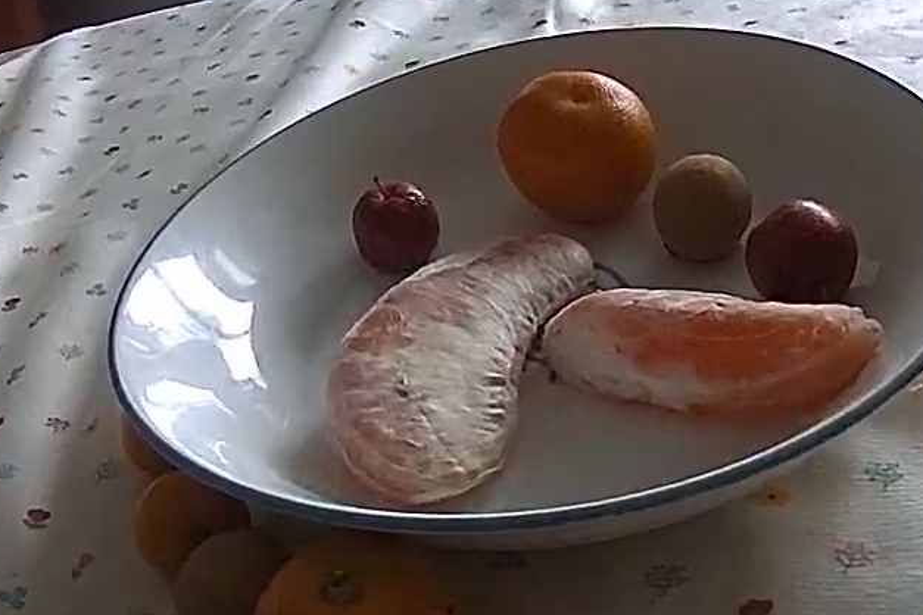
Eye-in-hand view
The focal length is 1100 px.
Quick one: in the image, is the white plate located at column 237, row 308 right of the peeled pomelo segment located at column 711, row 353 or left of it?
left
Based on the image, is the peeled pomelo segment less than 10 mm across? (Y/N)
N
